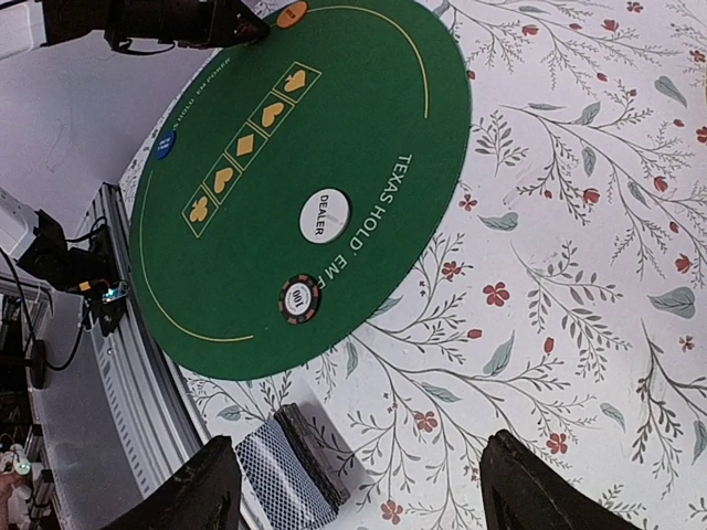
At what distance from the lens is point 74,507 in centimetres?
44.8

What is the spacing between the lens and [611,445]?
0.564 ft

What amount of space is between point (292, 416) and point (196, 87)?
0.491 meters

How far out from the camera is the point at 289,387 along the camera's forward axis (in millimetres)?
290

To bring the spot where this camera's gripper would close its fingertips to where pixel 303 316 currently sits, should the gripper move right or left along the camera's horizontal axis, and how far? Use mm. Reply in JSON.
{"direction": "left", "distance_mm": 43}

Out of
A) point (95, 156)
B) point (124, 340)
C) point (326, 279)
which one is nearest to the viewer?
point (326, 279)

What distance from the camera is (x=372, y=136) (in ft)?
1.011

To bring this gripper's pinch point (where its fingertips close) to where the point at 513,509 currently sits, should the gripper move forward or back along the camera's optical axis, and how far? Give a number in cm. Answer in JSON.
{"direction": "back", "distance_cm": 1.8}

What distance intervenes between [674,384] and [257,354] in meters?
0.314

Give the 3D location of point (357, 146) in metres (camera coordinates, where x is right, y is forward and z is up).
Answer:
(0.002, 0.313, 0.100)

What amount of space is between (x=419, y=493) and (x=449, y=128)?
0.268 meters

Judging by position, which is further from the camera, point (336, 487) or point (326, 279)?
point (326, 279)

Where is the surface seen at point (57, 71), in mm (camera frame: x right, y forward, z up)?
(-479, 420, 309)

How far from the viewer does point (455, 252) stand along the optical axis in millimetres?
252

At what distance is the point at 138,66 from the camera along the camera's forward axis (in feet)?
1.662

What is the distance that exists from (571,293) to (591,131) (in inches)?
4.63

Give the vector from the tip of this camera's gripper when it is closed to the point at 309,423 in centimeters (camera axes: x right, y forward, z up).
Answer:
(-3.7, 18.1, -7.3)

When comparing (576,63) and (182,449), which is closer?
(576,63)

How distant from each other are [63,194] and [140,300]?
0.363 metres

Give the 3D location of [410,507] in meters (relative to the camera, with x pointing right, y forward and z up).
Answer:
(0.038, 0.220, -0.169)

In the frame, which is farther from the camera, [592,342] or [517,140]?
[517,140]

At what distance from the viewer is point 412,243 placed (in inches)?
10.57

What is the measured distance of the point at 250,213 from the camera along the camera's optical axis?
0.357 metres

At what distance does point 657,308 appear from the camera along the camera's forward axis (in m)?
0.178

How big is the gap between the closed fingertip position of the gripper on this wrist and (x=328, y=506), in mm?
165

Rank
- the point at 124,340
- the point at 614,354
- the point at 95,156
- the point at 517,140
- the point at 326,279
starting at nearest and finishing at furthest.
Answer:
the point at 614,354
the point at 517,140
the point at 326,279
the point at 124,340
the point at 95,156

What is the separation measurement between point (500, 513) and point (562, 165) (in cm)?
22.6
